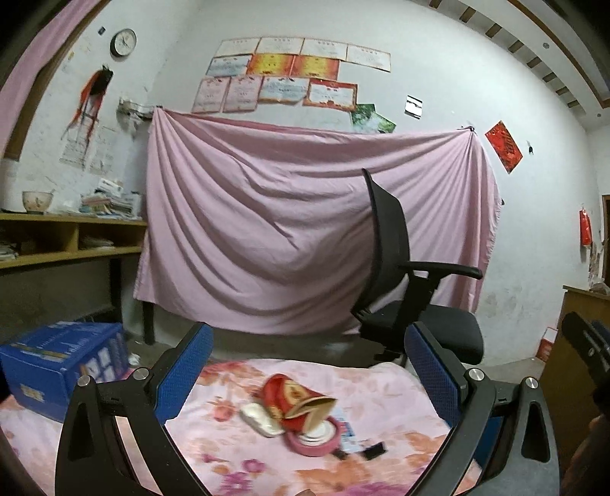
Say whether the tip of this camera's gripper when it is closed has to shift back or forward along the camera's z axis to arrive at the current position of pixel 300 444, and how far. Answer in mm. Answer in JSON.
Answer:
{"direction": "forward", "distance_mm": 59}

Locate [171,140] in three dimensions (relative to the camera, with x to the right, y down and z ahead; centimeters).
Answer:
(-71.9, -62.7, 98.9)

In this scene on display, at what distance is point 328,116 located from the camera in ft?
3.568

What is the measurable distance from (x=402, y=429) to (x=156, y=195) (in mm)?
1290

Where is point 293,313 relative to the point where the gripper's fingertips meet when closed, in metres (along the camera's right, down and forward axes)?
(-0.059, 0.232, 0.961)

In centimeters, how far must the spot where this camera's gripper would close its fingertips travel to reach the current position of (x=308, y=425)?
16.6

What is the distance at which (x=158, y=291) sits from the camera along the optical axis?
1.047m

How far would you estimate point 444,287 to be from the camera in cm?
111.7

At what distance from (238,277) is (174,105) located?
1159 millimetres

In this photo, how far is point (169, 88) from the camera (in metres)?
1.051

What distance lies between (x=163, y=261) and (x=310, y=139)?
3.035 ft

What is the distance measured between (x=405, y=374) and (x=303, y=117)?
3.982 ft

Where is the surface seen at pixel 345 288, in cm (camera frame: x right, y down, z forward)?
(18.2, 14.4, 108.1)

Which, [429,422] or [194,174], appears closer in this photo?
[429,422]

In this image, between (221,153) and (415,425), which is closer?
(415,425)

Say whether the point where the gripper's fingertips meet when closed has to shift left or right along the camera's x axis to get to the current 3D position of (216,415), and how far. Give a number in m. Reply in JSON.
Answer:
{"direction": "left", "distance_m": 0.109}

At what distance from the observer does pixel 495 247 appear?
1.145 meters

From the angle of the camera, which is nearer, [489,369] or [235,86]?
[235,86]

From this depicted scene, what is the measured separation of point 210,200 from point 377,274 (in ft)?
2.689

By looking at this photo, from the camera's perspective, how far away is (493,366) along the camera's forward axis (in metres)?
1.197

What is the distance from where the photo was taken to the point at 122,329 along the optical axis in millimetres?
272

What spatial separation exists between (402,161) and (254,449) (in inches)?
49.60

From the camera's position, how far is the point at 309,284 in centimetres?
108.1

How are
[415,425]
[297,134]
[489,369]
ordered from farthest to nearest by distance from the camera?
1. [489,369]
2. [297,134]
3. [415,425]

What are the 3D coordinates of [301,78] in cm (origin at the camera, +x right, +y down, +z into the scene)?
(-2.5, -103.1, 106.7)

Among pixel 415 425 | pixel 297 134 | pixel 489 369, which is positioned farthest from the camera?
pixel 489 369

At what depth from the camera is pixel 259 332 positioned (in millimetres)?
1079
